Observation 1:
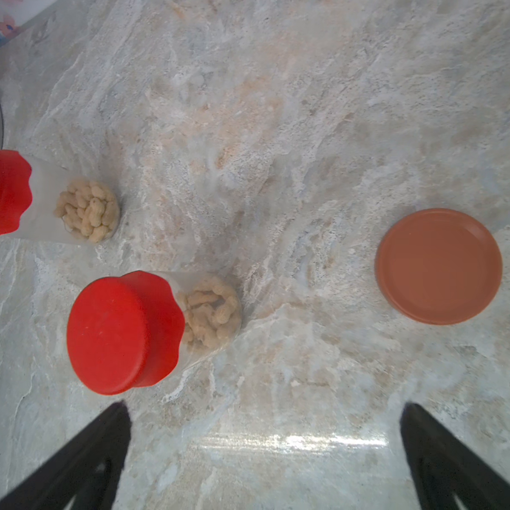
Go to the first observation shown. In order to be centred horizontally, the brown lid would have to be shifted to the left.
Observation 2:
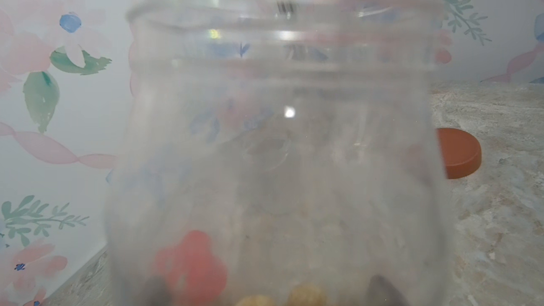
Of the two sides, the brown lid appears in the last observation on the right.
